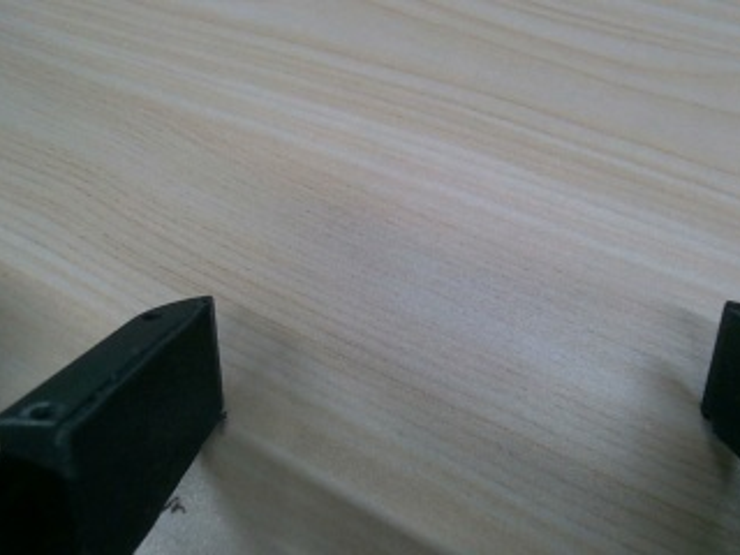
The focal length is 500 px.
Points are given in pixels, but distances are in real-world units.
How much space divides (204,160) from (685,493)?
0.429ft

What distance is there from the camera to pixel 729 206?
0.376 ft

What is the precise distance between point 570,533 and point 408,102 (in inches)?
4.26

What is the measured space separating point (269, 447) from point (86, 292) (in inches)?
2.21

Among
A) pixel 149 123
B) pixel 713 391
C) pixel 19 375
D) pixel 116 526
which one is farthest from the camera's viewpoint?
pixel 149 123

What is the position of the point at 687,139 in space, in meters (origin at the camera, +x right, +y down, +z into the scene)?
(0.083, -0.036, 0.124)

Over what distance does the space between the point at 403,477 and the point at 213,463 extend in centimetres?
3.7

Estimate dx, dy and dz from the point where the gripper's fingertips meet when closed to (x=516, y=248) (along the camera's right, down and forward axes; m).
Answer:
(0.016, -0.013, 0.003)

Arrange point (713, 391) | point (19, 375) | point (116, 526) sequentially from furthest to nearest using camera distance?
1. point (19, 375)
2. point (713, 391)
3. point (116, 526)

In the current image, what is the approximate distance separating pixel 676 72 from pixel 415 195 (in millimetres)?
84

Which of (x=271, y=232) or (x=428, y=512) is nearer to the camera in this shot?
(x=428, y=512)

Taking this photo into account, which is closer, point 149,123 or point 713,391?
point 713,391

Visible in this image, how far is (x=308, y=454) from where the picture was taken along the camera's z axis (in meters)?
0.099

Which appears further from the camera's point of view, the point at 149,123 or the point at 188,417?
the point at 149,123

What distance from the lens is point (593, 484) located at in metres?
0.092

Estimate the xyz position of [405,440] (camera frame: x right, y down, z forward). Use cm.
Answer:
(0.7, 3.2, 9.9)

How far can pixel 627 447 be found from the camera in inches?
3.72

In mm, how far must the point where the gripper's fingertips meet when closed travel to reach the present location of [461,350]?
11

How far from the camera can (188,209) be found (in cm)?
12.5

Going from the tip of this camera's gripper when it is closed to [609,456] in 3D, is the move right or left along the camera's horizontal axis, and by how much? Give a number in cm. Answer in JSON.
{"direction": "right", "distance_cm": 2.9}

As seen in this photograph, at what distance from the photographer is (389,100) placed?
136mm

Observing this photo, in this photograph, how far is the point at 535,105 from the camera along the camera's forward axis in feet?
0.432

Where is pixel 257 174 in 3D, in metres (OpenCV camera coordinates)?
(-0.028, -0.026, 0.129)

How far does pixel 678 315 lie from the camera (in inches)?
4.12

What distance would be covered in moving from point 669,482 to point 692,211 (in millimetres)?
63

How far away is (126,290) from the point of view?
118 mm

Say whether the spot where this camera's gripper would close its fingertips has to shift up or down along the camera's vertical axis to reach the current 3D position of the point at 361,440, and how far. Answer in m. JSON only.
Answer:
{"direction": "down", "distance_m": 0.026}
